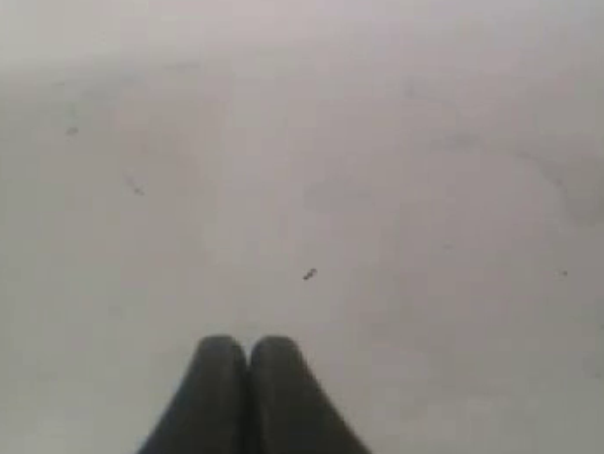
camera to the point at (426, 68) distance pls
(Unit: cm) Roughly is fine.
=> 48
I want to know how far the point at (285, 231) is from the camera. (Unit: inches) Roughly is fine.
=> 15
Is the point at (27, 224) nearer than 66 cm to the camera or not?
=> Yes.
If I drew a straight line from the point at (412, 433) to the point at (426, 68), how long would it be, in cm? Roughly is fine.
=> 24
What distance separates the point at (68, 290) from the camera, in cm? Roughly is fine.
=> 37
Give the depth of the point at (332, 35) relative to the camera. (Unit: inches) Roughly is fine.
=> 20
